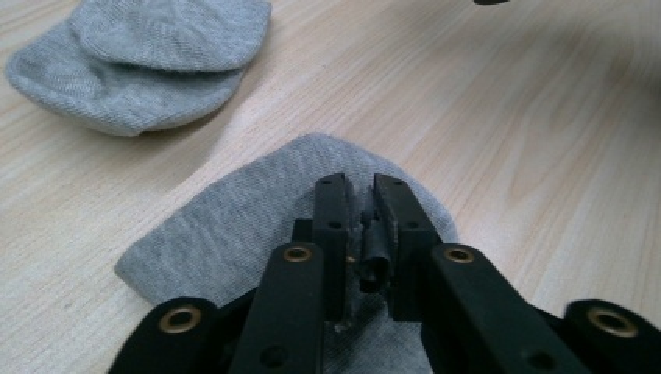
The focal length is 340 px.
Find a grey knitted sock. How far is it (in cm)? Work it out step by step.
Pixel: (183, 35)
Edges: (77, 35), (264, 35)
Apparent size = 264 − 77 = 187 px
Actual size ≈ 7.0 cm
Depth = focal length × actual size / apparent size = 340 × 7.0 / 187 = 12.7 cm
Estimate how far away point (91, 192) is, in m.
0.112
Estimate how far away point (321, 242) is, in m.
0.073
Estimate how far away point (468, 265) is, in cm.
6.2
